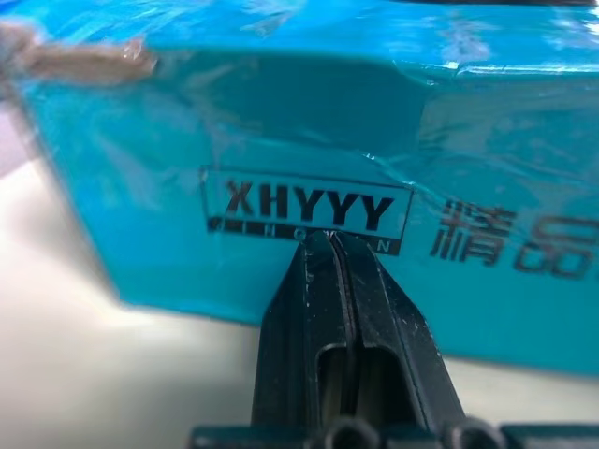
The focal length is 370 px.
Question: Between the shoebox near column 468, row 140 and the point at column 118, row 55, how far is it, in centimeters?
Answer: 7.5 cm

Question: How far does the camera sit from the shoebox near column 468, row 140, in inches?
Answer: 2.9 in

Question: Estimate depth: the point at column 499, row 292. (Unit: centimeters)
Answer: 9.3 cm

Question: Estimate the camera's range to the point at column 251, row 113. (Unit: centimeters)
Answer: 7.9 cm

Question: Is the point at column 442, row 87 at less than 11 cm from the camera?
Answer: yep

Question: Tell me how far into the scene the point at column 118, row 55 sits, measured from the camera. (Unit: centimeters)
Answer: 7.8 cm

